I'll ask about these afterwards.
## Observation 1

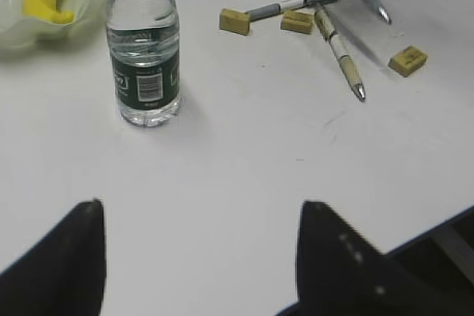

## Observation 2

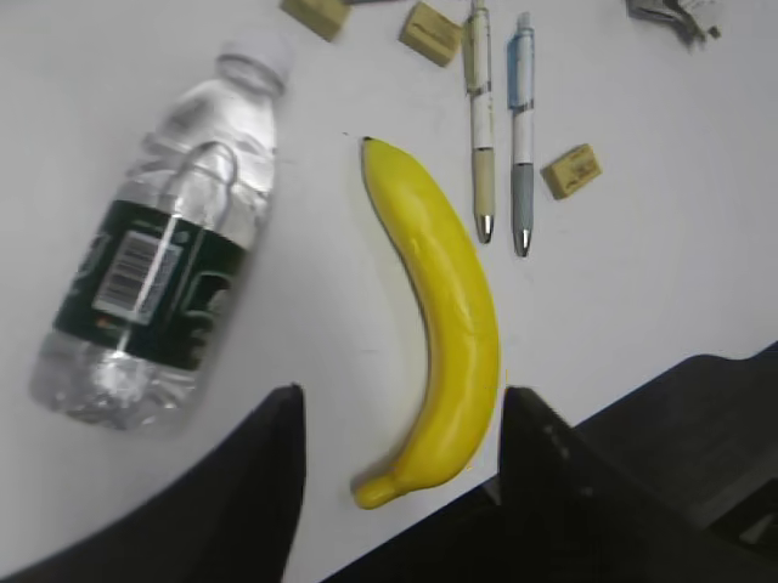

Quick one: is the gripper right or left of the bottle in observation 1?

Right

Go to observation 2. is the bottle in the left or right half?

Left

